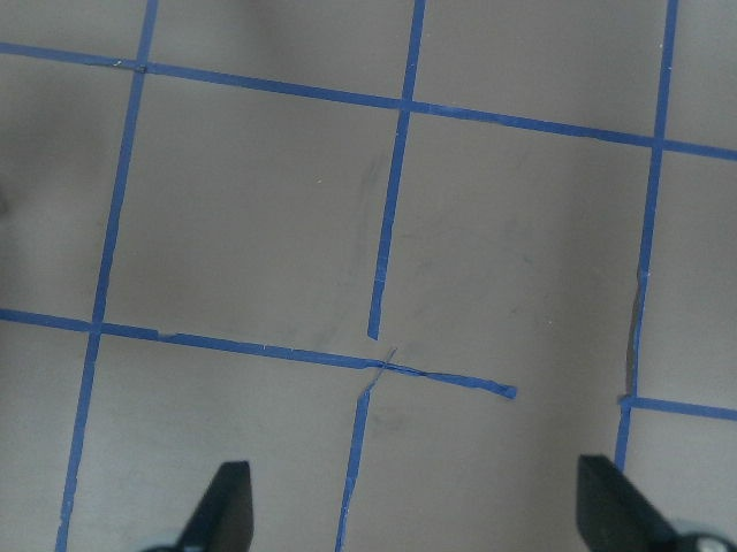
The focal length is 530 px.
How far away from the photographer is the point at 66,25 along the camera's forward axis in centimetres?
48.1

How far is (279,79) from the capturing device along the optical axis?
48.7 centimetres

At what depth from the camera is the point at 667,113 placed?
1.632ft

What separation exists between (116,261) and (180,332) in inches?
3.37

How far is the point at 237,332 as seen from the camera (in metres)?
0.479

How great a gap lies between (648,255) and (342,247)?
0.283 m

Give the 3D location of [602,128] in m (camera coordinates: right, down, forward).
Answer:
(0.212, -0.135, 0.495)

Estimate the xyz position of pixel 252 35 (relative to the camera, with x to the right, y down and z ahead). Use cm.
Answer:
(-11.2, -21.8, 48.7)

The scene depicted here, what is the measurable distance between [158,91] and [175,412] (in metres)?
0.290

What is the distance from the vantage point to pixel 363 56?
490 mm

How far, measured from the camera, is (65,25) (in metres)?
0.481

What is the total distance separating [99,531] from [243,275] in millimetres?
262

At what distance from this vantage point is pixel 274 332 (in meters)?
0.480

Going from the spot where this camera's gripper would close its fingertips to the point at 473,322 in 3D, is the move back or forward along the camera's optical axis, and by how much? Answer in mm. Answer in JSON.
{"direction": "forward", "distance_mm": 327}

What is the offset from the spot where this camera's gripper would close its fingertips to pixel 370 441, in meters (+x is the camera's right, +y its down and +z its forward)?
(-0.015, 0.092, 0.320)

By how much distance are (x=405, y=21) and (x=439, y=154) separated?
0.128 m

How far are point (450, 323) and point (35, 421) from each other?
0.381 m

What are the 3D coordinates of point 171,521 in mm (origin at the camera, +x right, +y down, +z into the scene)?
(-182, 223, 473)

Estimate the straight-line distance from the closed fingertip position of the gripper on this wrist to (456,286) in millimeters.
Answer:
336

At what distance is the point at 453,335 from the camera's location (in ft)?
1.592

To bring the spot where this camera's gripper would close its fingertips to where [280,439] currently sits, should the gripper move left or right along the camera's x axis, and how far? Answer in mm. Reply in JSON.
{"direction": "left", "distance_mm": 96}

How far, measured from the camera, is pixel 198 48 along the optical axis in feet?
1.590
